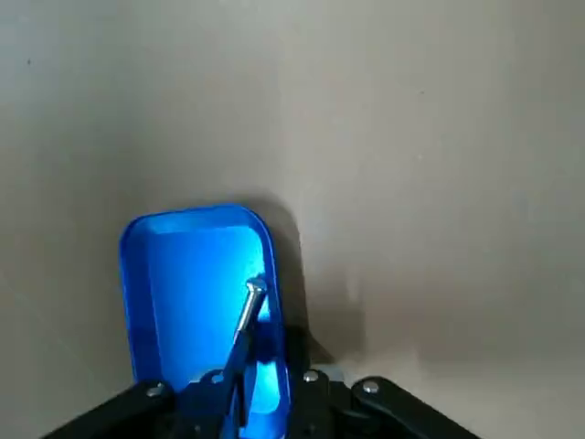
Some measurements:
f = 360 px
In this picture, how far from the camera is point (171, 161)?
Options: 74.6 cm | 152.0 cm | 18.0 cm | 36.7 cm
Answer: 18.0 cm
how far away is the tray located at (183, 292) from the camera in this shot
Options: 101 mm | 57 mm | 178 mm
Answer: 178 mm
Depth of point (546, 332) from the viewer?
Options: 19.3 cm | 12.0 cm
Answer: 12.0 cm
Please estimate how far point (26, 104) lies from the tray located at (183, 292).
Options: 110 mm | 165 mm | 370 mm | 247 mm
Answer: 165 mm
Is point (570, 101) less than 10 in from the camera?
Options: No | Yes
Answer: Yes
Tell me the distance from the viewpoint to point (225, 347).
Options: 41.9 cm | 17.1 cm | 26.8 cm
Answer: 17.1 cm
